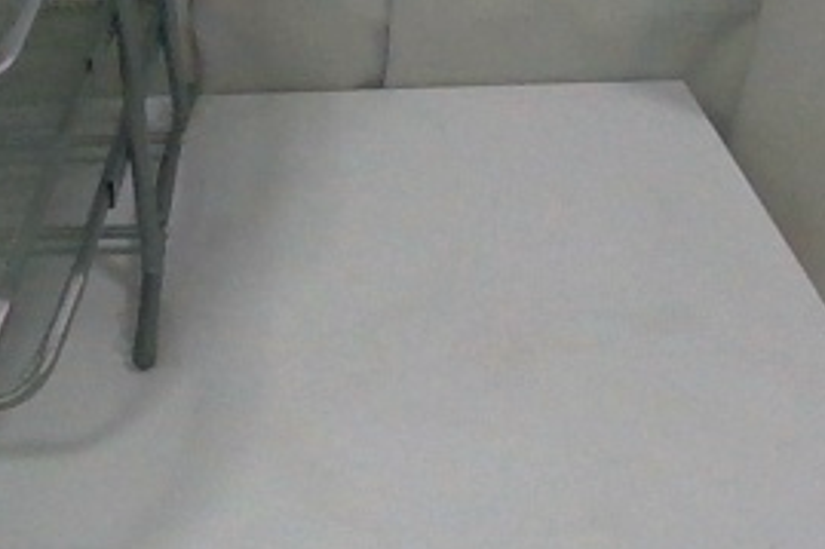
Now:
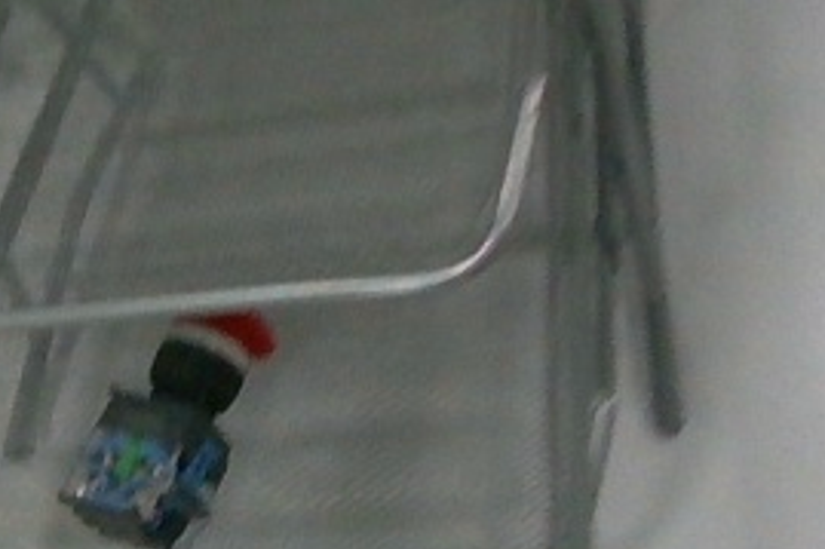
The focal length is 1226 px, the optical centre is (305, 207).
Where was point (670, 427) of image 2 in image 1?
[142, 364]
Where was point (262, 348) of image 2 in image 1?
out of view
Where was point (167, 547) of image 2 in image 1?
out of view
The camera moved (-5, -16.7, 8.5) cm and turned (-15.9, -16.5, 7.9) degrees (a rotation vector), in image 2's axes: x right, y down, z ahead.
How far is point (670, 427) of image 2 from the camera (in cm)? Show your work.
Same point in image 1: (142, 364)
Lens distortion: small
With the camera's turn undone = (142, 364) rotated by (15.9, 16.5, -7.9) degrees = (498, 16)
Shift in y = 16 − 427 = -411 px
Pixels from centre = 16 − 207 = -191 px
Depth = (focal length × move down − pixels from centre × move ahead) / shift = (1226 × (-16.7) − (-191) × 8.5) / (-411) = (-20474.2 − (-1623.5)) / (-411) = -18850.7 / (-411) = 45.9 cm
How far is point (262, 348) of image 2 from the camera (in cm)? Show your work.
Same point in image 1: out of view, so can't triangulate
Estimated depth ≈ 40.6 cm
